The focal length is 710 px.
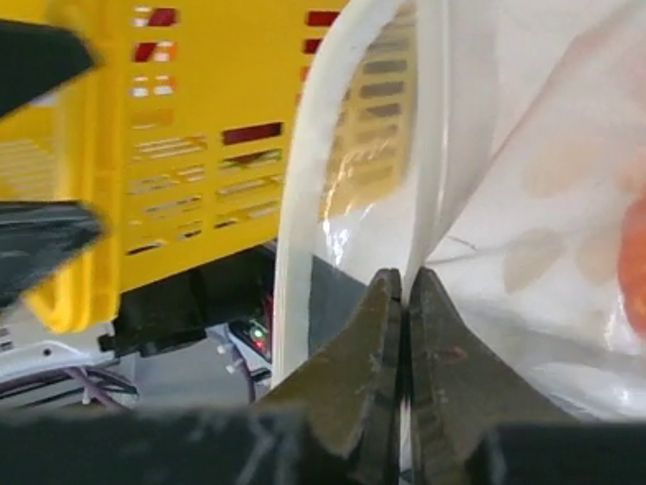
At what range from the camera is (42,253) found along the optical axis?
217 mm

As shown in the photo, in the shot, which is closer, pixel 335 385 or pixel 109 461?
pixel 109 461

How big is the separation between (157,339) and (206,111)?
0.344 m

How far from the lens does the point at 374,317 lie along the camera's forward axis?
0.113m

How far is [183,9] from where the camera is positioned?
0.321 meters

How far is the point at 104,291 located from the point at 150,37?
11.3 cm

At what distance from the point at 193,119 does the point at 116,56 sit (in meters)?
0.052

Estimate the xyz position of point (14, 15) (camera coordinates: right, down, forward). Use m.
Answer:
(-0.230, -0.170, 0.553)

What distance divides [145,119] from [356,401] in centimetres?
26.6

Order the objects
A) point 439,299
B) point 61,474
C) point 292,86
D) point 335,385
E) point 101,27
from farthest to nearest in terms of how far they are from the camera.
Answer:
point 292,86, point 101,27, point 439,299, point 335,385, point 61,474

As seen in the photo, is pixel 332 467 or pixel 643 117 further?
pixel 643 117

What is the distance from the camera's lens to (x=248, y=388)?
0.693 meters

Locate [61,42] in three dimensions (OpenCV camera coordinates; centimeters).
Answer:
(-9.8, -7.6, 27.7)

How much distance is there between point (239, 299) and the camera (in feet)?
2.169

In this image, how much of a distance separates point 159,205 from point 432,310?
249mm

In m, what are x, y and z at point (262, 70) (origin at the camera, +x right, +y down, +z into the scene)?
(-0.031, -0.088, 0.364)

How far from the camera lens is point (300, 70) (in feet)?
1.257

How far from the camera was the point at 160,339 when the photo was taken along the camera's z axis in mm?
649

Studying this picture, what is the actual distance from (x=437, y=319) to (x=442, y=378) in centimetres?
2.3

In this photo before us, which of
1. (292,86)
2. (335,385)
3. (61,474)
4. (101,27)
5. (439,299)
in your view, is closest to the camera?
(61,474)

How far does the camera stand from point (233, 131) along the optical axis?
0.364 m

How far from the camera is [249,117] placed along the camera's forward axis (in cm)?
36.8
